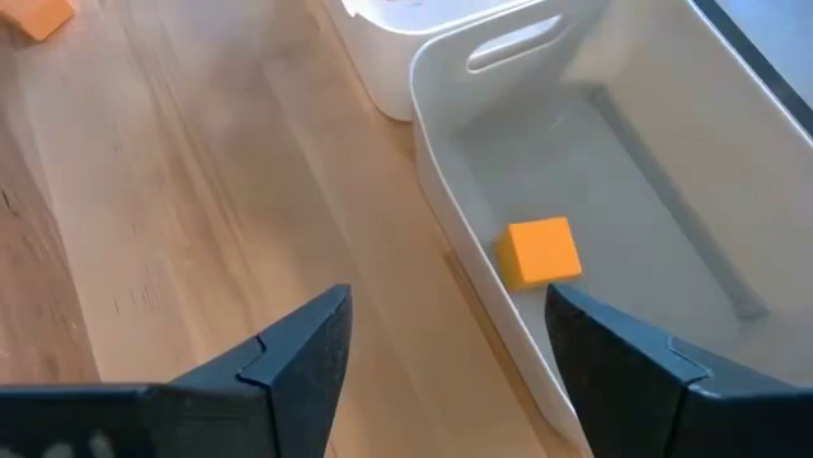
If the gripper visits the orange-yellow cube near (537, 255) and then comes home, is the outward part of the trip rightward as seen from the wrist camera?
Yes
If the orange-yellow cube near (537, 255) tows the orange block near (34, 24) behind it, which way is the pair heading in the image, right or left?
Right
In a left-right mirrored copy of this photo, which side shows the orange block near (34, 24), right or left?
Right
